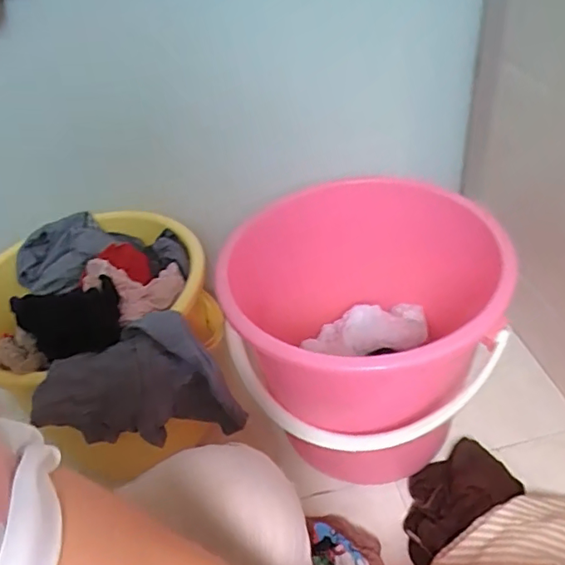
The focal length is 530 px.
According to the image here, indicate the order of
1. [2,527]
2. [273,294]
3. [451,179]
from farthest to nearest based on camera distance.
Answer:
[451,179]
[273,294]
[2,527]

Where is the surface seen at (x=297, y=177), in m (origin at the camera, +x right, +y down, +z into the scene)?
(0.023, -0.158, 0.802)

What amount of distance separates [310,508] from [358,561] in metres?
0.133

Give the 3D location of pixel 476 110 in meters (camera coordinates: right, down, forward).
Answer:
(0.316, -0.281, 0.871)

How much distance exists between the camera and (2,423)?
8.70 inches

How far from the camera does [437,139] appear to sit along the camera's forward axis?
898 millimetres

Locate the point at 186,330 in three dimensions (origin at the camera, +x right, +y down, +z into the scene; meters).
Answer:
(-0.111, 0.055, 0.618)

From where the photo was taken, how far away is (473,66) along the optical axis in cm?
82.2

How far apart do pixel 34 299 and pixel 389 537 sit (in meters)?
0.550

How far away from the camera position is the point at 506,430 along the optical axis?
857 mm

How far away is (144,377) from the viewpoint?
1.914ft

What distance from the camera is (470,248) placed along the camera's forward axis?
80.0cm

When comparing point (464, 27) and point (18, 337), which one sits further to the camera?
point (464, 27)

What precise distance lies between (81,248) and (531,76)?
2.384 ft

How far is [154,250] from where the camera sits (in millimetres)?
760

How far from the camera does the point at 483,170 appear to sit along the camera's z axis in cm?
91.7

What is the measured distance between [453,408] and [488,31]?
570mm

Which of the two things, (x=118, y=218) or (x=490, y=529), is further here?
(x=118, y=218)

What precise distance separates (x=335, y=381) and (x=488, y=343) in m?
0.160

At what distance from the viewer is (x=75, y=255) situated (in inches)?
30.04

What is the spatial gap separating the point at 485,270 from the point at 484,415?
0.775 feet

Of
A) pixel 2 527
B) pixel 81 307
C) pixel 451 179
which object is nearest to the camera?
pixel 2 527

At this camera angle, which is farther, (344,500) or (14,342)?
(344,500)
